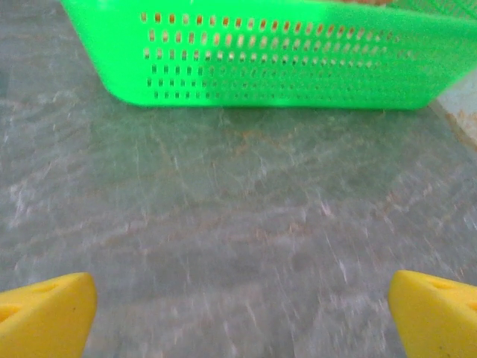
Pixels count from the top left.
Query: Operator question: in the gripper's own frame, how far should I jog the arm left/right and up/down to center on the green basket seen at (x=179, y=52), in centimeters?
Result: Left: 3.6 centimeters / up: 6.3 centimeters.
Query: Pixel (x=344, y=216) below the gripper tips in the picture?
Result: No.
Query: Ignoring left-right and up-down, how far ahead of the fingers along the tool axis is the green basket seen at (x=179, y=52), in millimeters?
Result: 116 millimeters.
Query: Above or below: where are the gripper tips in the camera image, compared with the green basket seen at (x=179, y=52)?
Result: Below.
